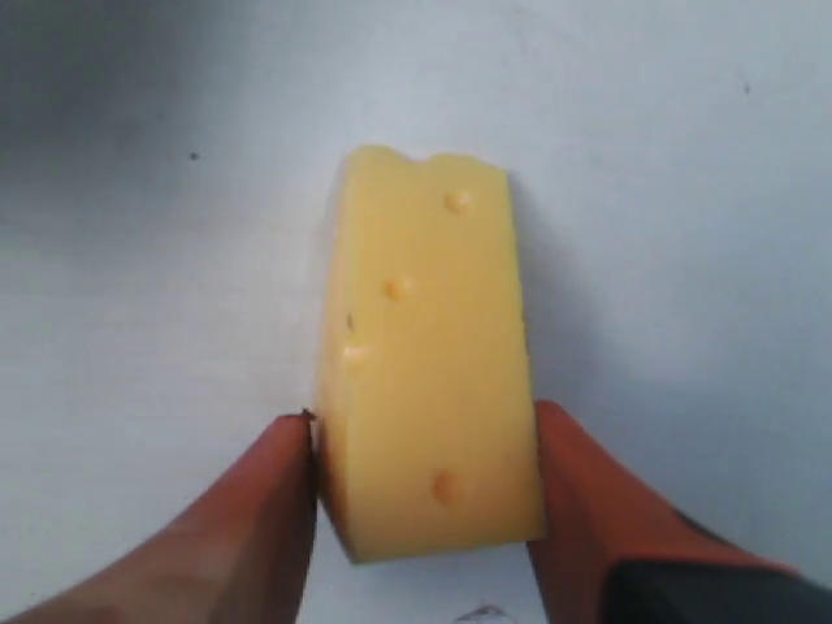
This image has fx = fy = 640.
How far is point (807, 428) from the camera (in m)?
0.17
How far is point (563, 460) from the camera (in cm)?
9.5
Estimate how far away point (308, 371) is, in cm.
13.4
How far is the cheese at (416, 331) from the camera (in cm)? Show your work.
True span ≈ 6.6 cm
Edges: (399, 154), (438, 550)
Apparent span = sqrt((438 - 399)^2 + (550 - 154)^2) = 398 px
Depth = focal length * true span / apparent span = 640 * 6.6 / 398 = 10.6 cm
